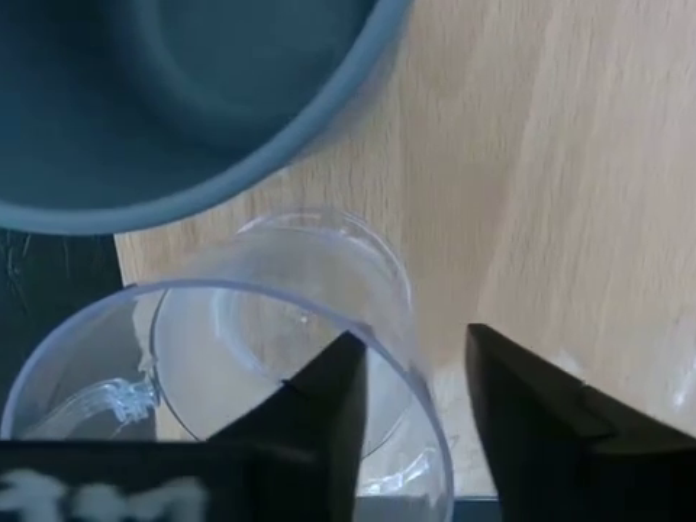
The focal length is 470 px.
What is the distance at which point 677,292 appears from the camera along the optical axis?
14.4 centimetres

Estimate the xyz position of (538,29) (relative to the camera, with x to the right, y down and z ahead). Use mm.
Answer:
(53, -65, 129)

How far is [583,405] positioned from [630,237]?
97 millimetres

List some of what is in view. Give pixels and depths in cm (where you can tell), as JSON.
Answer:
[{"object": "shelf", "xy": [601, 189], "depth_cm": 13.8}, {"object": "glass cup", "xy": [267, 341]}]

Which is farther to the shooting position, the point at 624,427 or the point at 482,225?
the point at 482,225

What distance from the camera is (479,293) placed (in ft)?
0.493

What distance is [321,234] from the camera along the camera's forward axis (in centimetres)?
15.0

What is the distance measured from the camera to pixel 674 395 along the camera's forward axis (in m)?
0.154

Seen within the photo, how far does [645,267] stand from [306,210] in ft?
0.355

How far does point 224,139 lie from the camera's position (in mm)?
137

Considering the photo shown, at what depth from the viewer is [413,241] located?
14.8 centimetres

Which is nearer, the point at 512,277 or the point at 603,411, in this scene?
the point at 603,411

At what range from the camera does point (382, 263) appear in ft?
0.492

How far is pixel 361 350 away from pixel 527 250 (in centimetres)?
8.0

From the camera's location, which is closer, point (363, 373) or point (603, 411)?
point (603, 411)

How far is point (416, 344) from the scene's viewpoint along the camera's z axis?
0.157 metres

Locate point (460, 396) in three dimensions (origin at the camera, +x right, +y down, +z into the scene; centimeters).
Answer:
(3.9, 4.7, 16.1)

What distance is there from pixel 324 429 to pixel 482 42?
0.383 ft
